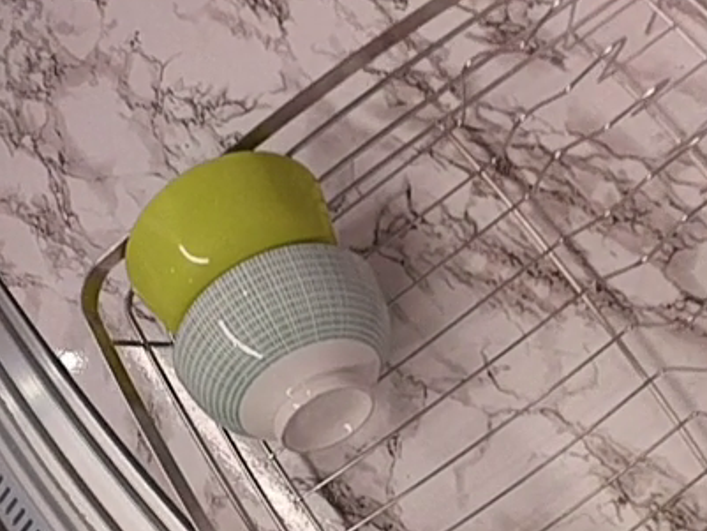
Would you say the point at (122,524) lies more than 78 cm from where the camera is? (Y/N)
N
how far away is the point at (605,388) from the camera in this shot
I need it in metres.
0.320 m
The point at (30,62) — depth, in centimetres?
49.1 cm
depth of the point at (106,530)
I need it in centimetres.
36.3 cm
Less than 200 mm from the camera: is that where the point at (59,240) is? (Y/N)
N
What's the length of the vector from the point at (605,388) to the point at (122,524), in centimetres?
31.9 cm
